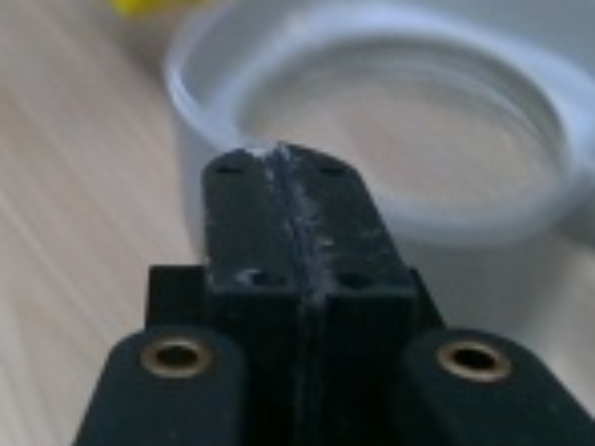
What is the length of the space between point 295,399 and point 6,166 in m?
0.227

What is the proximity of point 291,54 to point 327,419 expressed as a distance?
11.5 centimetres

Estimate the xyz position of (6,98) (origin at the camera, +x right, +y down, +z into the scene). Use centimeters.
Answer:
(-10.6, -4.5, 30.5)

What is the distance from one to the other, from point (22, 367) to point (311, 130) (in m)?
0.121

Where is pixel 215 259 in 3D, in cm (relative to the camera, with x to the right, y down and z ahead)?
(-0.8, 0.3, 8.1)

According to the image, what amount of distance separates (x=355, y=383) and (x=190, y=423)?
0.065 feet

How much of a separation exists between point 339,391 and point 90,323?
0.571 feet

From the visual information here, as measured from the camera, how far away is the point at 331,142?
0.289 metres

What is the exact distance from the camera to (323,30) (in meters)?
0.184

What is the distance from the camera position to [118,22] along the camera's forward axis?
0.335 meters

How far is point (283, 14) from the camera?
178 mm

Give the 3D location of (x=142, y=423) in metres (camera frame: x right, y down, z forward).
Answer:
(-0.011, 0.014, 0.062)

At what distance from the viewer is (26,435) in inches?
8.61

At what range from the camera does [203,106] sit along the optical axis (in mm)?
159

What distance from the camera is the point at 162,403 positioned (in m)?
0.065

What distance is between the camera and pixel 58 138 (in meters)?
0.291

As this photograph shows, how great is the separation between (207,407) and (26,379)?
0.179 metres

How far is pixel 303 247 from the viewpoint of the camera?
8.5 cm
